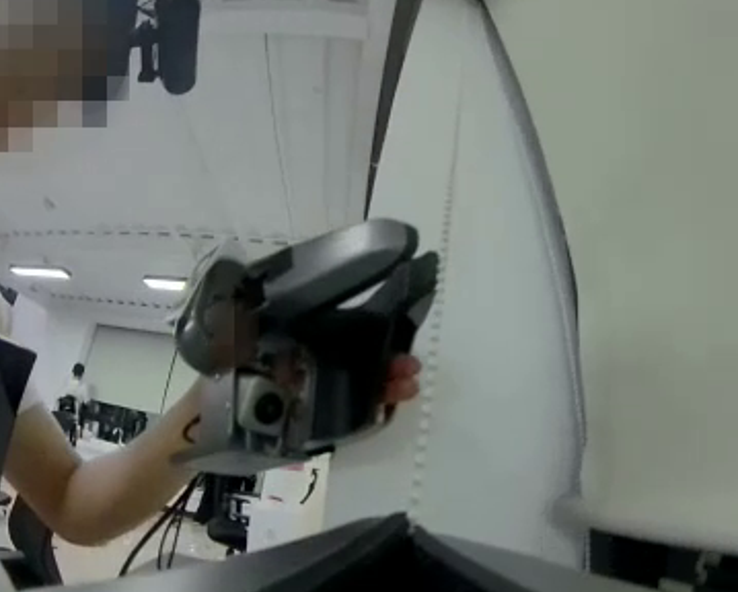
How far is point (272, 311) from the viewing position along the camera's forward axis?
17.5cm

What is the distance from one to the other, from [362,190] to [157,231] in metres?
2.06

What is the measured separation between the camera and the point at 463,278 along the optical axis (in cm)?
28.0

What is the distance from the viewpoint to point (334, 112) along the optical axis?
5.296ft

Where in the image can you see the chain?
(434, 336)

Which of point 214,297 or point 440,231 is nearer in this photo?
point 214,297

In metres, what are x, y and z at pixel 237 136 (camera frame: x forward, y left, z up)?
(1.810, 0.788, 0.969)

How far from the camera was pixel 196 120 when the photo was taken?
1709mm

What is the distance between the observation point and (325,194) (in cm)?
215.0

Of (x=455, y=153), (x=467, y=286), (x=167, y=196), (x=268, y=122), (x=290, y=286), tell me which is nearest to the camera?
(x=290, y=286)

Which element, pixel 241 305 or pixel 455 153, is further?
pixel 455 153

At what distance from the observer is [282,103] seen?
5.263 ft

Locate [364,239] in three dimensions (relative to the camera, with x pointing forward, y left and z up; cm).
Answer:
(15.1, 0.2, 2.7)

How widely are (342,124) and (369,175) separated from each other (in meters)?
0.32

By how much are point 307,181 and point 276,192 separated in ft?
0.88

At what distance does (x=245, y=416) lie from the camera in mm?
153

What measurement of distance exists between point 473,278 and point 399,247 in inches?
6.25

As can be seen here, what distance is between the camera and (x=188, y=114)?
1.67 metres
